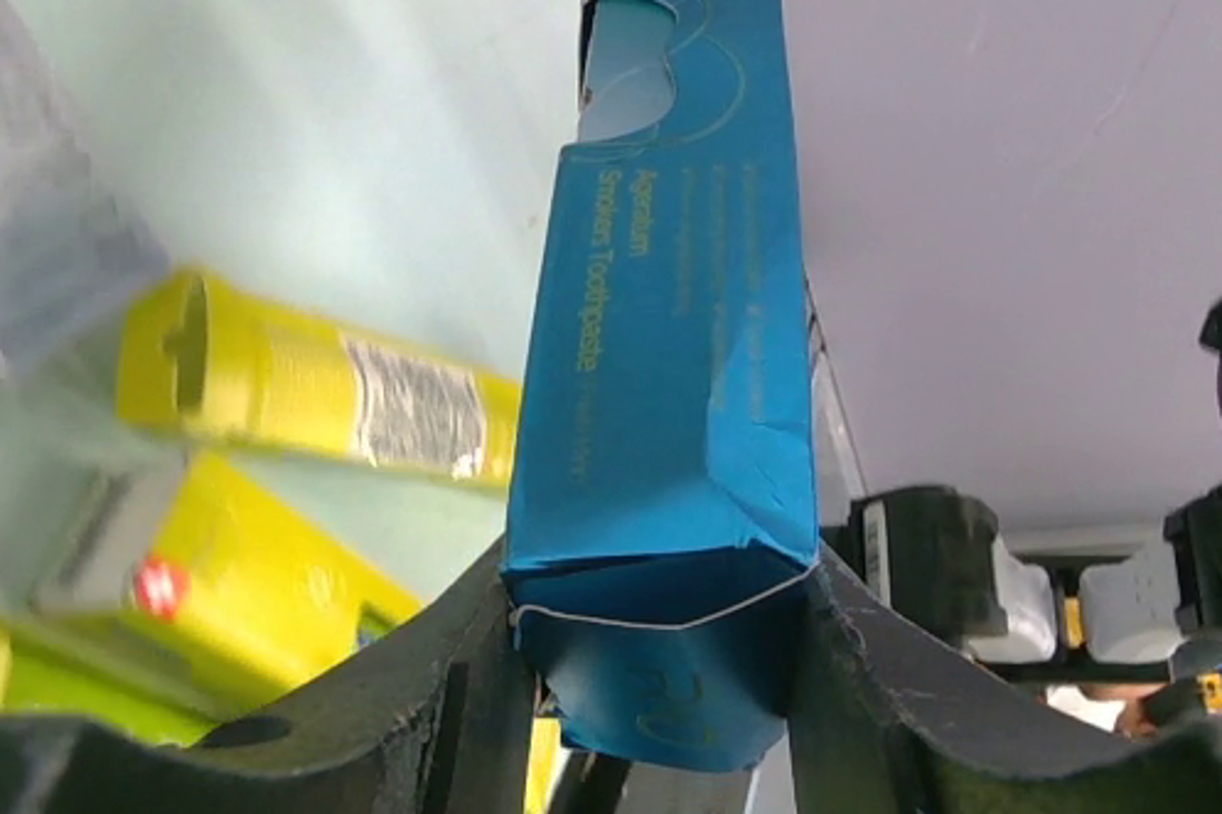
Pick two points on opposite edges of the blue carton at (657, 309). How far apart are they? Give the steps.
Actual span ~ 3.8 cm
Edges: (539, 294), (805, 329)
Span in pixels = sqrt((805 - 539)**2 + (329 - 294)**2) = 268 px
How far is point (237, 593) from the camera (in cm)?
20.0
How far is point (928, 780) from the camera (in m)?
0.06
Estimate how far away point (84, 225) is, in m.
0.17
